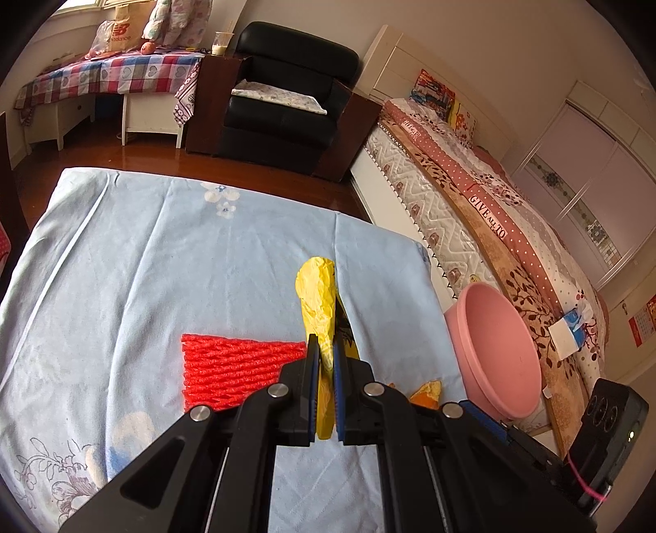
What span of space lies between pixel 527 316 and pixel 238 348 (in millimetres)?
655

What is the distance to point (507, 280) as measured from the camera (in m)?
0.549

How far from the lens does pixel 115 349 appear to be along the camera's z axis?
13.9cm

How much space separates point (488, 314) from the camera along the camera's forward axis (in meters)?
0.385

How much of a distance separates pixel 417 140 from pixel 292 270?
1012 mm

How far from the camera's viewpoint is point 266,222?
277 mm

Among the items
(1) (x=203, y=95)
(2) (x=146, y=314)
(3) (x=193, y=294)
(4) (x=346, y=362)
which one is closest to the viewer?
(4) (x=346, y=362)

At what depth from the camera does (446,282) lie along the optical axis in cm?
75.8

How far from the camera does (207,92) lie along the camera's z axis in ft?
2.700

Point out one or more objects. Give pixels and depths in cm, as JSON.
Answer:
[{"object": "crumpled yellow wrapper", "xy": [318, 295], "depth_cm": 12.4}]

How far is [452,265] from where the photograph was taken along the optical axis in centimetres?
73.9

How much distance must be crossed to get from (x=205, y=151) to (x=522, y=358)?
146.4 centimetres

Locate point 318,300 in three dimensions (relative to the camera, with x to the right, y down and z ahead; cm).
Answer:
(-0.4, 1.1, 12.3)

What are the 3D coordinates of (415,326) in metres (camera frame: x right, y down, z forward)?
(0.106, 0.057, 0.284)

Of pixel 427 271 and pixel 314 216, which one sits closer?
pixel 314 216

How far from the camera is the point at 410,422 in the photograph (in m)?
0.063

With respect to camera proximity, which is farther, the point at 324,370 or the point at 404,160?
the point at 404,160

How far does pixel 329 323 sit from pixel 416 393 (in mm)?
167
